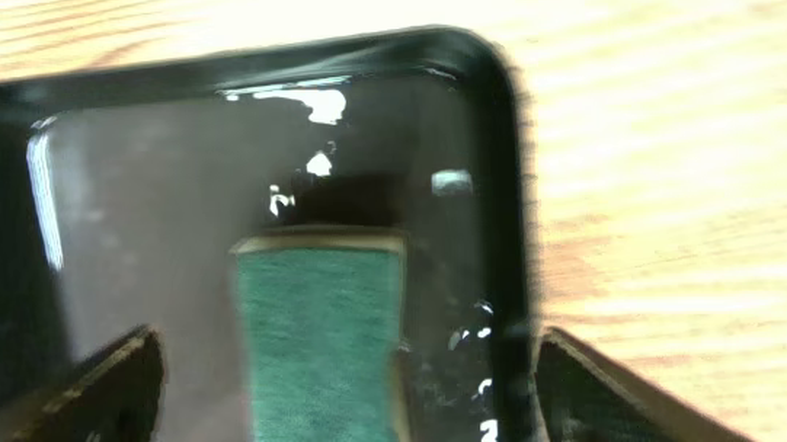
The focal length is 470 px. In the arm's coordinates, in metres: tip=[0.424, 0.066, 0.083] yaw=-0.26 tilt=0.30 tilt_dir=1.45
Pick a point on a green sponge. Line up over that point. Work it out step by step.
Green sponge: at (320, 276)
Where the gripper would land: (356, 263)
Error right in the image: about -0.011 m
Error up in the image: about -0.005 m
Image right, in the arm's axes = (cos(yaw), sin(yaw)) = (cos(-0.26), sin(-0.26)) = (0.966, -0.257)
Image up, in the arm's axes = (-sin(yaw), cos(yaw)) = (0.257, 0.966)
Move = error right * image right + error up * image up = -0.011 * (0.966, -0.257) + (-0.005) * (0.257, 0.966) = (-0.012, -0.002) m
New position = tip + move = (0.424, 0.066) + (-0.012, -0.002) = (0.412, 0.064) m
Distance to move = sqrt((-0.012)^2 + (-0.002)^2) = 0.012 m
Lined up before moving (within 0.02 m)? 0.012 < 0.02, so yes
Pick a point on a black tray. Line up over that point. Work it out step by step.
Black tray: at (111, 172)
Where the gripper would land: (356, 263)
Error right in the image: about -0.098 m
Error up in the image: about 0.026 m
Image right, in the arm's axes = (cos(yaw), sin(yaw)) = (cos(-0.26), sin(-0.26)) = (0.966, -0.257)
Image up, in the arm's axes = (-sin(yaw), cos(yaw)) = (0.257, 0.966)
Move = error right * image right + error up * image up = -0.098 * (0.966, -0.257) + 0.026 * (0.257, 0.966) = (-0.088, 0.050) m
New position = tip + move = (0.424, 0.066) + (-0.088, 0.050) = (0.336, 0.116) m
Distance to move = sqrt((-0.088)^2 + 0.050^2) = 0.101 m
Lined up before moving (within 0.02 m)? 0.101 >= 0.02, so no
